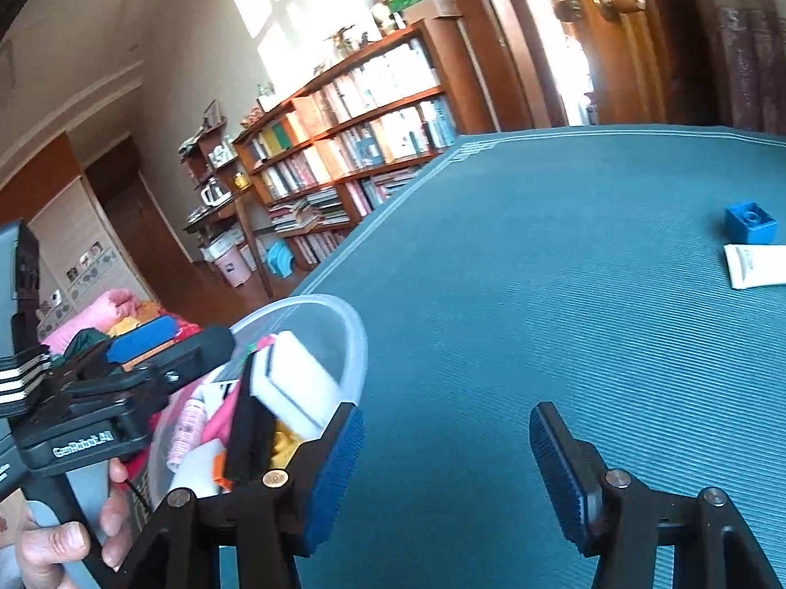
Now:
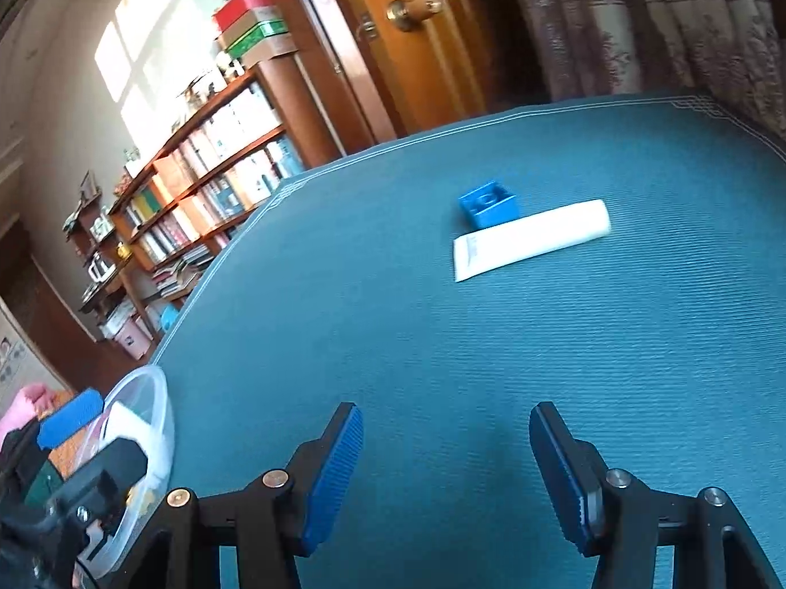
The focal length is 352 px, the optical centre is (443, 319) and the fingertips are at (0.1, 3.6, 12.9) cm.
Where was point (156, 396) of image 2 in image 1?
[350, 333]
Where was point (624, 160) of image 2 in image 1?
out of view
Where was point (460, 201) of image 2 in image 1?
[727, 211]
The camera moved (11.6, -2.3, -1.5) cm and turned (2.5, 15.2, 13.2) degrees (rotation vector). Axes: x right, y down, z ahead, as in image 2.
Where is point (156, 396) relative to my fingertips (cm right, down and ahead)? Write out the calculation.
In image 1: (350, 333)
Lens distortion: too large to triangulate
Depth by eye ≈ 20.6 cm
Right of the camera ≈ -22.9 cm
Down from the camera ≈ 6.1 cm
Offset = (right, down, depth) − fingertips = (-22.9, 6.1, 20.6) − (0.1, 3.6, 12.9) = (-23.0, 2.5, 7.7) cm
Between the fingers? no
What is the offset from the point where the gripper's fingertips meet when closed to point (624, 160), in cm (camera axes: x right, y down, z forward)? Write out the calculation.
In image 1: out of view, so can't triangulate
Depth by eye ≈ 25.6 cm
Right of the camera ≈ 15.9 cm
Down from the camera ≈ -14.0 cm
Offset = (right, down, depth) − fingertips = (15.9, -14.0, 25.6) − (0.1, 3.6, 12.9) = (15.8, -17.6, 12.7) cm
Between the fingers? no
